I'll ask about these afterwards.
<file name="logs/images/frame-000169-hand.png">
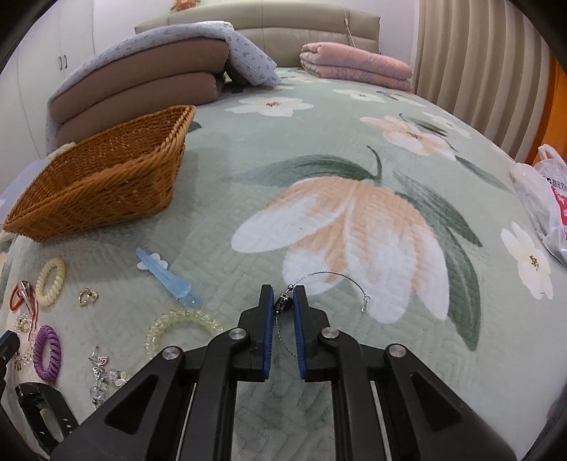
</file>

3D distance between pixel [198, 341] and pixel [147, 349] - 3.6cm
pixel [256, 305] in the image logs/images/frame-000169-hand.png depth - 12.7cm
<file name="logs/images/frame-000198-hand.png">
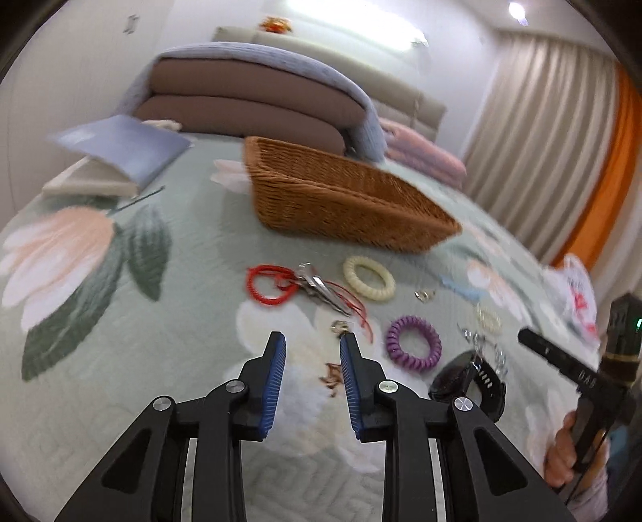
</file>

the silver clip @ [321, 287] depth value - 19.5cm
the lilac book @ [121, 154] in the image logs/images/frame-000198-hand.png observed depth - 21.8cm
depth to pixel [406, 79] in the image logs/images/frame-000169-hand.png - 89.0cm
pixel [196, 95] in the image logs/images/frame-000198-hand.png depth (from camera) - 46.6cm
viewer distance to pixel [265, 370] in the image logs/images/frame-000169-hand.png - 6.2cm
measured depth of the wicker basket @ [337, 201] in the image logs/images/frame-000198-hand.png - 21.3cm
